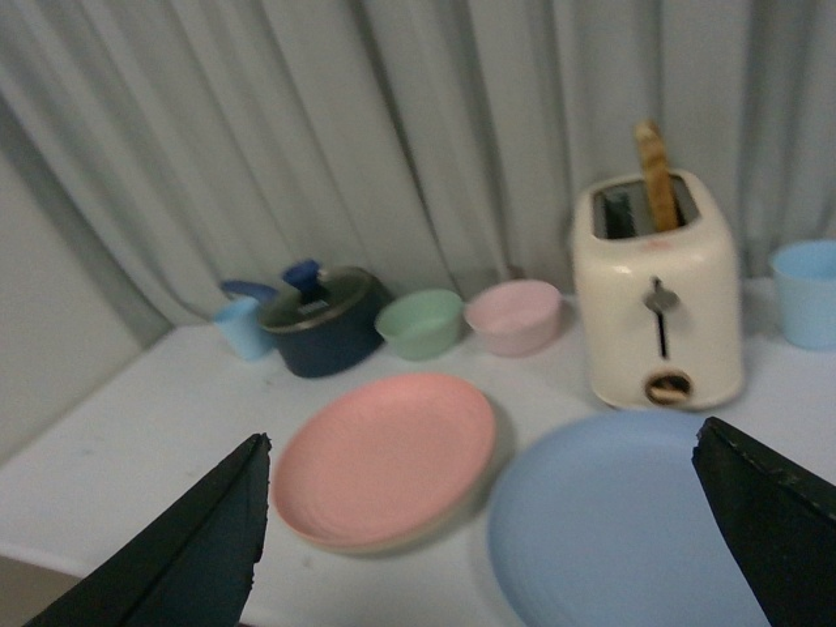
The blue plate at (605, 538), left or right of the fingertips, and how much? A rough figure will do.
About 13 cm to the right.
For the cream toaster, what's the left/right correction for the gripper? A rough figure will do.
It's 18 cm to the right.
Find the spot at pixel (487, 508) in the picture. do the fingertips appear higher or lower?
The fingertips are higher in the picture.
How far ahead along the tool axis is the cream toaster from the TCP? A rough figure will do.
28 cm from the fingertips.
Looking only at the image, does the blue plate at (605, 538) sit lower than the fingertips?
Yes.
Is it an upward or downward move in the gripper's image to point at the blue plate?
I'd say down.
